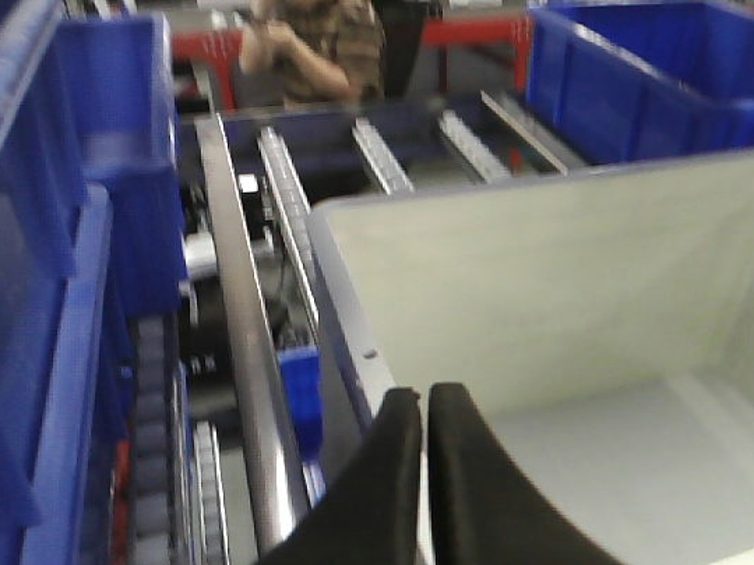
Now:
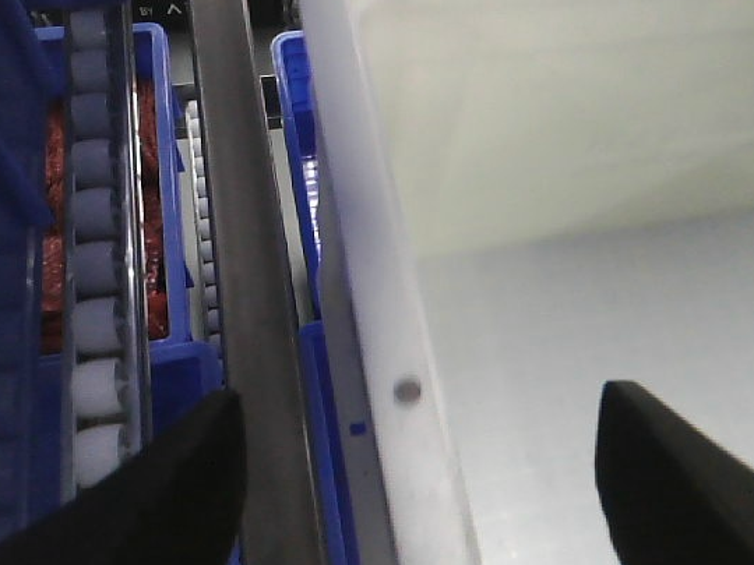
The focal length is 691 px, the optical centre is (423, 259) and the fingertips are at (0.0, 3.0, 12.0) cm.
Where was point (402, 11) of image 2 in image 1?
[361, 243]
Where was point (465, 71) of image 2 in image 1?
[401, 274]
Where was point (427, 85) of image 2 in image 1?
[381, 287]
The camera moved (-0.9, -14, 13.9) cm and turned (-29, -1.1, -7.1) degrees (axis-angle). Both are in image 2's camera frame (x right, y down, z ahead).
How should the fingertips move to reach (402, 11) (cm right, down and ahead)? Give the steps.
Same point in image 1: (361, 243)
Lens distortion: small
Corrected for the turn = (361, 243) rotated by (29, 1.1, 7.1) degrees = (393, -152)
Disparity in y = -152 - 11 = -163 px
Pixels from centre = -152 - 259 = -411 px
Depth = (focal length * move down - pixels from centre * move ahead) / disparity = (691 * (-14) - (-411) * 13.9) / (-163) = (-9674 - (-5712.9)) / (-163) = -3961.1 / (-163) = 24.3 cm
Right of the camera = (x - centre x) * depth / focal length = (402 - 423) * 24.3 / 691 = -0.7 cm
Down from the camera = (y - centre y) * depth / focal length = (11 - 259) * 24.3 / 691 = -8.7 cm
From the fingertips = (right, down, depth) - fingertips = (-0.7, -8.7, 24.3) - (0.0, 3.0, 12.0) = (-0.7, -11.7, 12.3) cm
Between the fingers? no
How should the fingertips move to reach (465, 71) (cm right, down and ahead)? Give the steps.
Same point in image 1: (401, 274)
Lens distortion: small
Corrected for the turn = (401, 274) rotated by (29, 1.1, 7.1) degrees = (435, -106)
Disparity in y = -106 - 71 = -177 px
Pixels from centre = -106 - 259 = -365 px
Depth = (focal length * move down - pixels from centre * move ahead) / disparity = (691 * (-14) - (-365) * 13.9) / (-177) = (-9674 - (-5073.5)) / (-177) = -4600.5 / (-177) = 26.0 cm
Right of the camera = (x - centre x) * depth / focal length = (465 - 423) * 26.0 / 691 = 1.6 cm
Down from the camera = (y - centre y) * depth / focal length = (71 - 259) * 26.0 / 691 = -7.1 cm
From the fingertips = (right, down, depth) - fingertips = (1.6, -7.1, 26.0) - (0.0, 3.0, 12.0) = (1.6, -10.1, 14.0) cm
Between the fingers? no
